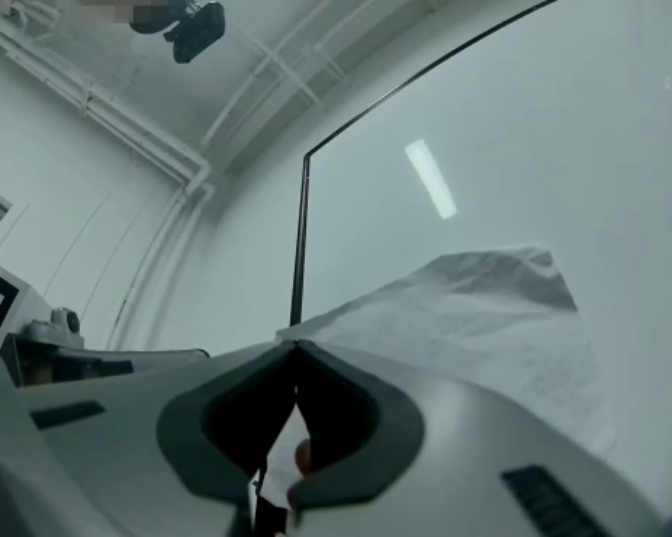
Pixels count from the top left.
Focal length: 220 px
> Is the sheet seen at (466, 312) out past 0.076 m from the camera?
yep
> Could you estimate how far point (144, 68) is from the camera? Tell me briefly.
It's about 1.13 m away.
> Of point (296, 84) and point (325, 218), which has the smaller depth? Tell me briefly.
Should be point (325, 218).
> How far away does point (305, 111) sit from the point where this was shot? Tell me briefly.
Roughly 1.84 m from the viewpoint.
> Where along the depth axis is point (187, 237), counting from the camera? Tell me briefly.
Point (187, 237) sits about 1.65 m away.
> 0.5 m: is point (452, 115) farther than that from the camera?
nope
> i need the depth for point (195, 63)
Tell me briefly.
1.27 m from the camera.
